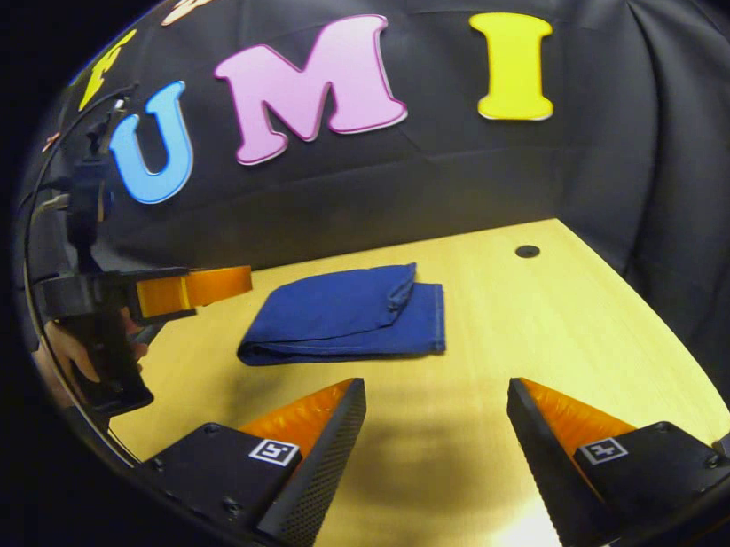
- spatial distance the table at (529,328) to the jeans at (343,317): 30.3 cm
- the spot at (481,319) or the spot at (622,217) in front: the spot at (481,319)
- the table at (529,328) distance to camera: 36.4 cm
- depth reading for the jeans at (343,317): 48.6 cm
